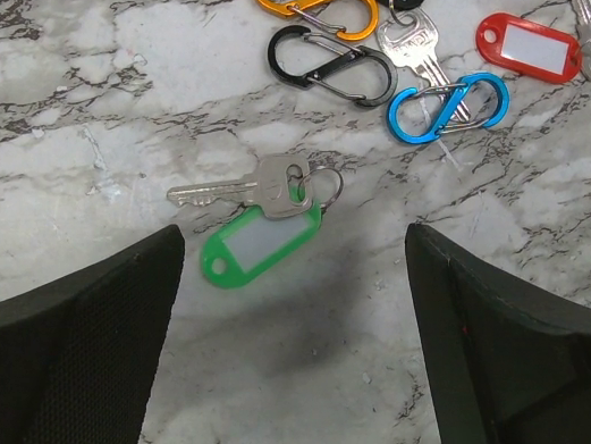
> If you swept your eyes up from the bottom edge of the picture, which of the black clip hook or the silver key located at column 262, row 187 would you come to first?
The silver key.
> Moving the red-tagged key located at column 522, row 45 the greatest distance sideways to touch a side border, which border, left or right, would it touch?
Left.
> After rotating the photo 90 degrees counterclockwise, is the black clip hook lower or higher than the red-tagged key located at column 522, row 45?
Lower.
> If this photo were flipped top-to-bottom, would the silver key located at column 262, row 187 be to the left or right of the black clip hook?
Left.
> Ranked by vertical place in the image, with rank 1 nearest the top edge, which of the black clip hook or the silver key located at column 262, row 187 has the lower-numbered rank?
The black clip hook.
